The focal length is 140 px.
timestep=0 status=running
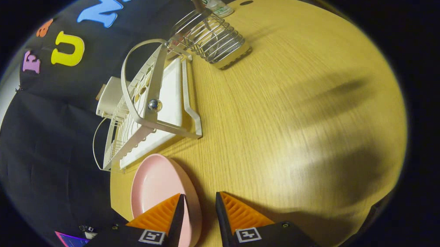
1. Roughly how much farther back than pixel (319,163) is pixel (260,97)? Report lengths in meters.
0.058 m
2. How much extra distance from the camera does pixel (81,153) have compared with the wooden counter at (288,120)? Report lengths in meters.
0.550 m
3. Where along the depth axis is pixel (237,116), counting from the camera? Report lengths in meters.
0.155 m
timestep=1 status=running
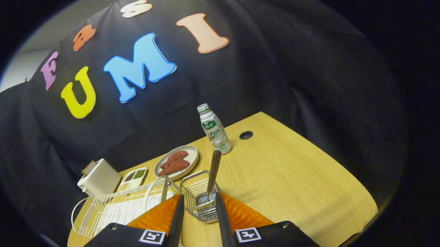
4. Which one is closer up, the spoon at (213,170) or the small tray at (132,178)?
the spoon
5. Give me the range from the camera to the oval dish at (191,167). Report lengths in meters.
0.441 m
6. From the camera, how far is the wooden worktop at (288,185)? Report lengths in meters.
0.250 m
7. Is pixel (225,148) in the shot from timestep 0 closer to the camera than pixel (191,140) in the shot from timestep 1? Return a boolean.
true
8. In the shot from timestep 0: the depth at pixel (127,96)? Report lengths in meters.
0.124 m
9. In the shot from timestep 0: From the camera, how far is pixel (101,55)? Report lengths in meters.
0.467 m
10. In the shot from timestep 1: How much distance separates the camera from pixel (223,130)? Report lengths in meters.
0.448 m
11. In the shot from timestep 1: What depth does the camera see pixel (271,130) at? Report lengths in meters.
0.498 m
